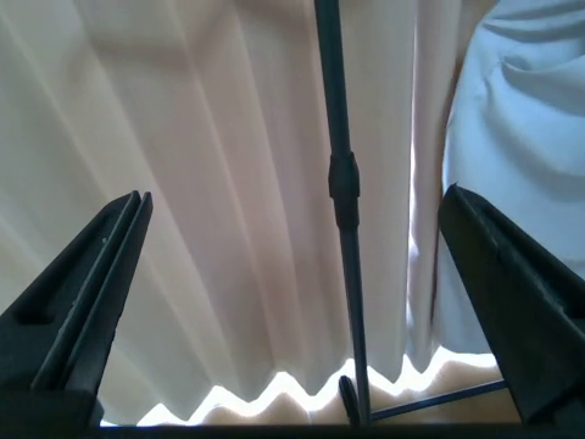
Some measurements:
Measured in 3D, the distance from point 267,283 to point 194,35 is 51.1 cm.
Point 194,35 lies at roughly 52.1 cm from the camera.
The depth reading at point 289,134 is 62.3 cm.
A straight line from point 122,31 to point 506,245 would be 50.9 cm long.
